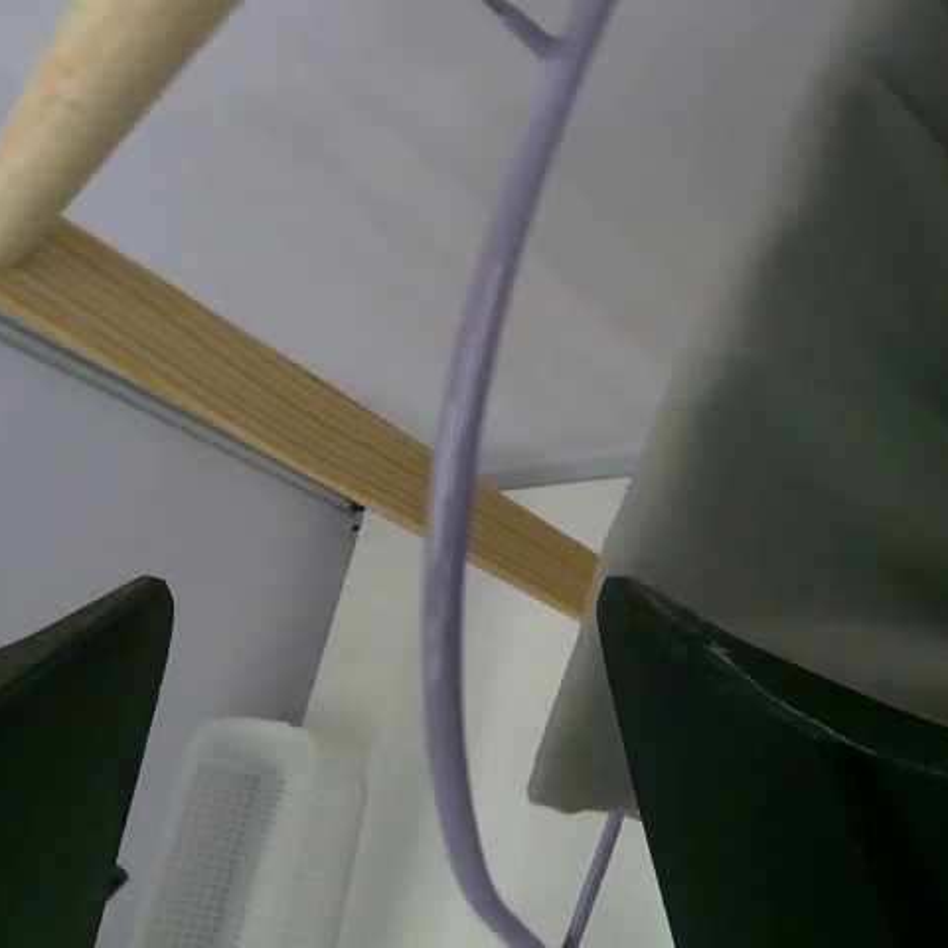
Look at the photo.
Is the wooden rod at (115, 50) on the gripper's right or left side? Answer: left
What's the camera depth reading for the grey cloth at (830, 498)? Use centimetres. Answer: 22.0
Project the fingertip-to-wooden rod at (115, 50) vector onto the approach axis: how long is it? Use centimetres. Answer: 11.2
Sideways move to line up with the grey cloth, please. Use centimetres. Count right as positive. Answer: 12.6
